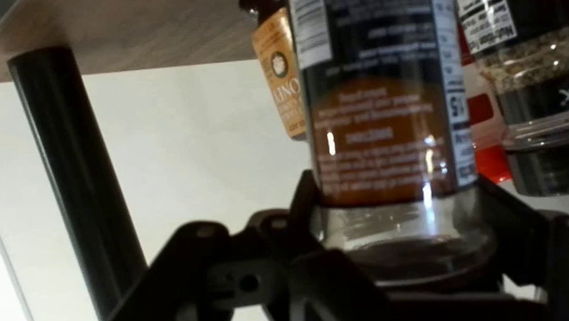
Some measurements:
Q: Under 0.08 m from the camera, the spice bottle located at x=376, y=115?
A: no
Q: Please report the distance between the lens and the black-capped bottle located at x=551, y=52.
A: 16.8 cm from the camera.
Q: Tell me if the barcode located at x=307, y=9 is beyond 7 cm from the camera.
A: yes
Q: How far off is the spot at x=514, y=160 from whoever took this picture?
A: 19.1 cm or so.
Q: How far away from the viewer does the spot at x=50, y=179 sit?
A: It's about 23.5 cm away.
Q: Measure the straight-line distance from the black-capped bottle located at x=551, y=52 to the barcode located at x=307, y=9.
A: Best guess: 10.4 cm.
